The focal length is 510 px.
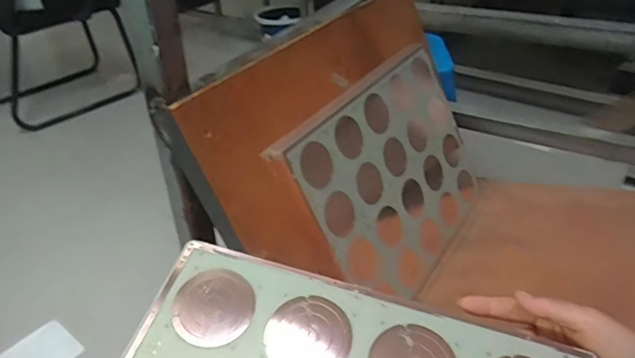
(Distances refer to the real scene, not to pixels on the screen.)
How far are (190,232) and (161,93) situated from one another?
201 millimetres

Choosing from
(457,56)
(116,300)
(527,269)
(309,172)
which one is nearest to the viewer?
(309,172)

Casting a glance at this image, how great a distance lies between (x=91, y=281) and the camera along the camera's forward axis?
7.158 feet

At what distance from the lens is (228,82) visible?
0.611m

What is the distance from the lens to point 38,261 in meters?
2.088

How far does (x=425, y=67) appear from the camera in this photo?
3.056 feet

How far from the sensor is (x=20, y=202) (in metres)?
2.022

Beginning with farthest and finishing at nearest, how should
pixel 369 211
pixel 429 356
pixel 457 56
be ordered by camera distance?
pixel 457 56, pixel 369 211, pixel 429 356

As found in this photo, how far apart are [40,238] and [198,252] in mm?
1957

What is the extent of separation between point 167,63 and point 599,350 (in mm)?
487

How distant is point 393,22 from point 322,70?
200 mm

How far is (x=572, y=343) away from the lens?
0.394 metres

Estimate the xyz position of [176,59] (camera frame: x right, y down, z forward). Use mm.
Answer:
(-156, -133, 562)

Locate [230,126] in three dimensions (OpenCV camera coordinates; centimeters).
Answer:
(-10.5, -6.4, 61.3)

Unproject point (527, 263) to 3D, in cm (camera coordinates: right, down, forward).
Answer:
(35.2, 14.2, 85.0)

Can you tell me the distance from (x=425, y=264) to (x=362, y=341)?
1.613 feet

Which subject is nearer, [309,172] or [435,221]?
[309,172]

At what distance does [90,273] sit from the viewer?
2178 mm

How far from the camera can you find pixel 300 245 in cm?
65.6

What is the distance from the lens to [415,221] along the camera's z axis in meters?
0.850

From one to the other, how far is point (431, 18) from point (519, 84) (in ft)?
3.003

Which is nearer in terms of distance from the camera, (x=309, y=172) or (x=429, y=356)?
(x=429, y=356)

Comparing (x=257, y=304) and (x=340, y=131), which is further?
(x=340, y=131)
